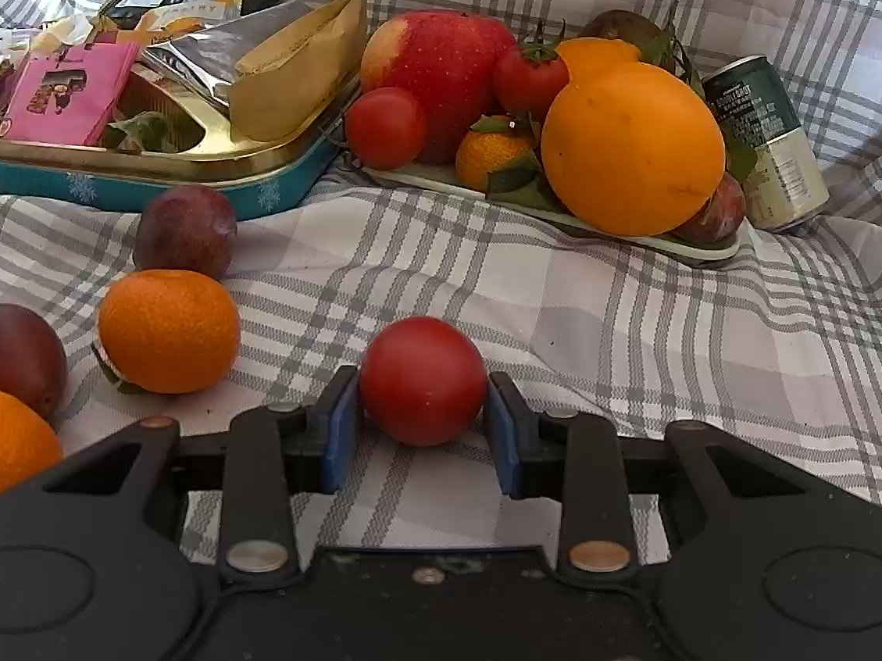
The tomato width? -> 30 millimeters.
What's the distance to the tomato from the camera position? -> 127 millimeters.
